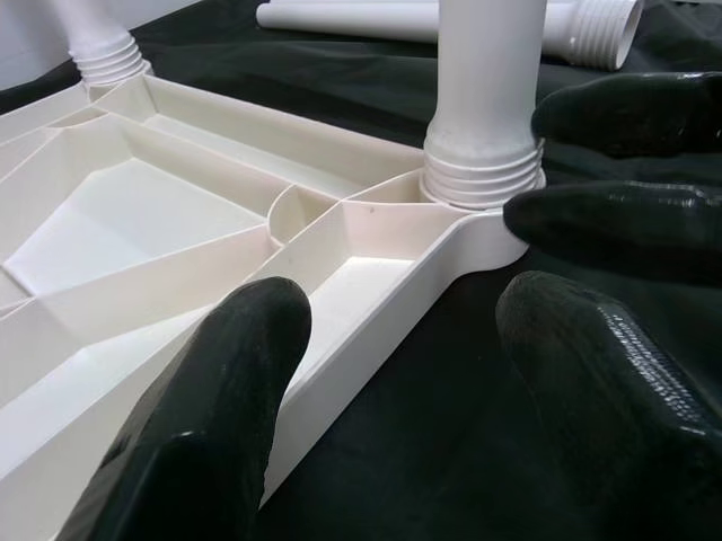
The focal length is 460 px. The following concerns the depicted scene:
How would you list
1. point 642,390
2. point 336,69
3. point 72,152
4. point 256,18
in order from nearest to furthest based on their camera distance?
point 642,390, point 72,152, point 336,69, point 256,18

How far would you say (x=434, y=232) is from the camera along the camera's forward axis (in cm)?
18.7

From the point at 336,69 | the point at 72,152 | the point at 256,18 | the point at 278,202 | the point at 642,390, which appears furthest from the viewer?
the point at 256,18

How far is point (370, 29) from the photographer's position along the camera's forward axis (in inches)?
15.58

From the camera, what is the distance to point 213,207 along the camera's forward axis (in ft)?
0.760

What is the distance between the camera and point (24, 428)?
0.146m

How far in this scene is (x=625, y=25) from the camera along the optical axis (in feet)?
0.981

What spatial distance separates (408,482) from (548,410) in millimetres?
64

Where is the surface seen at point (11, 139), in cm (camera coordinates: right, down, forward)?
(-20.4, -7.5, 26.4)

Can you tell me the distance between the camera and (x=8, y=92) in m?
0.357

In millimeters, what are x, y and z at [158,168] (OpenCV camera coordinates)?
(-125, -60, 275)

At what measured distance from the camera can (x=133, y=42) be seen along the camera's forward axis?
0.320m

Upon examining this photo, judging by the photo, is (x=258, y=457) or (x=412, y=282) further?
(x=412, y=282)

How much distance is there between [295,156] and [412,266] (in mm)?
140

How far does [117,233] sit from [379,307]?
15.0 centimetres

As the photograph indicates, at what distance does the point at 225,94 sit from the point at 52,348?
0.235m

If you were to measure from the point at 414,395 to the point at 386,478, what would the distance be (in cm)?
2.9

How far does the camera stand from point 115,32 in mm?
312

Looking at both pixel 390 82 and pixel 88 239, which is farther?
pixel 390 82

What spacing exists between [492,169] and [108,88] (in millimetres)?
270

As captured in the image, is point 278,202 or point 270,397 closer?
point 270,397

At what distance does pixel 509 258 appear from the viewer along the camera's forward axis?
18.9 centimetres

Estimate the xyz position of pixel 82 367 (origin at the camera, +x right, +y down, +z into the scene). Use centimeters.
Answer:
(-10.3, 3.6, 16.5)
